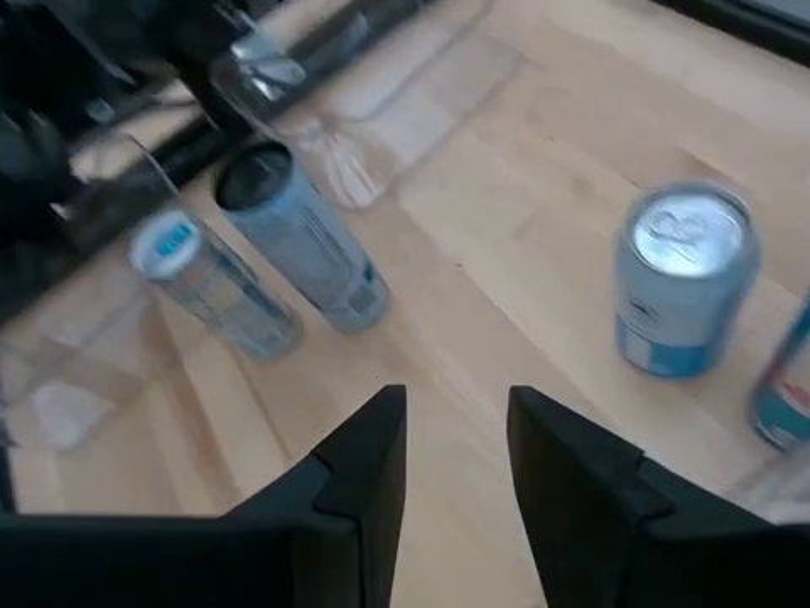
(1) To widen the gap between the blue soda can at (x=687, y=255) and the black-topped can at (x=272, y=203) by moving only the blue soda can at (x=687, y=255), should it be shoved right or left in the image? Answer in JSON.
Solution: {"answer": "right"}
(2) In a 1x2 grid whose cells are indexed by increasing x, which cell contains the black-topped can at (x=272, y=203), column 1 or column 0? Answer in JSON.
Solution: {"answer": "column 0"}
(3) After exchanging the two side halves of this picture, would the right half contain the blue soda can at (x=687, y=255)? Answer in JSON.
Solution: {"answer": "no"}
